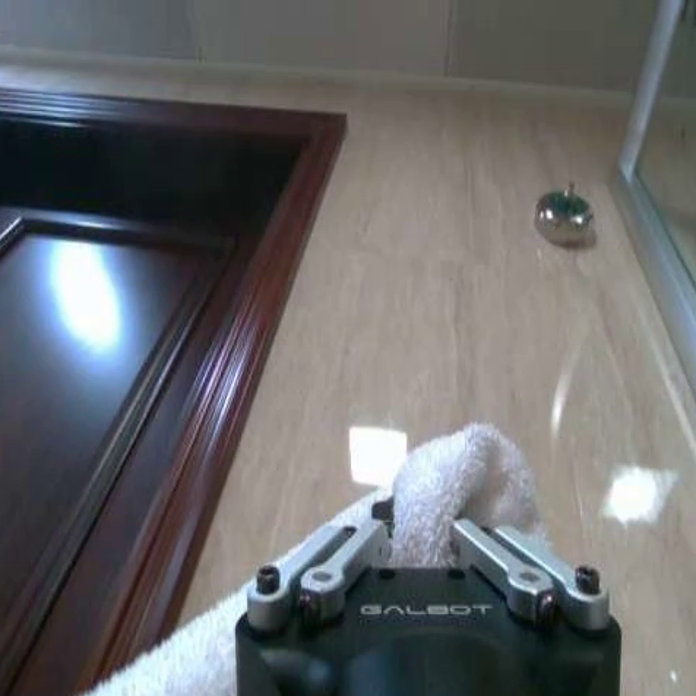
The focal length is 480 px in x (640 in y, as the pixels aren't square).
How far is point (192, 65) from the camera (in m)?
1.127
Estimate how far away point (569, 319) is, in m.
0.595
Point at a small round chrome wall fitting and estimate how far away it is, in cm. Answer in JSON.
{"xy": [563, 215], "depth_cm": 72.4}
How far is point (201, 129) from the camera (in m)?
0.901
